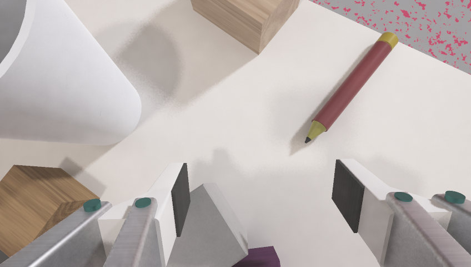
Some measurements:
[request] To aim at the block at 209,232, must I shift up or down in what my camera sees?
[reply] down
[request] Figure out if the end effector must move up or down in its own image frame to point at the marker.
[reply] up
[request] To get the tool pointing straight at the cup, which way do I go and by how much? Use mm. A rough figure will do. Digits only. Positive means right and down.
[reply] [-73, -44]
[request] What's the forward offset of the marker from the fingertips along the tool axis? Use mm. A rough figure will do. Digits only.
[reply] 65
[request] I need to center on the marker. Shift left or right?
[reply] right
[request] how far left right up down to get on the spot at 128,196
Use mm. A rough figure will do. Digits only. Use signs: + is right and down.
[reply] [-81, 37]
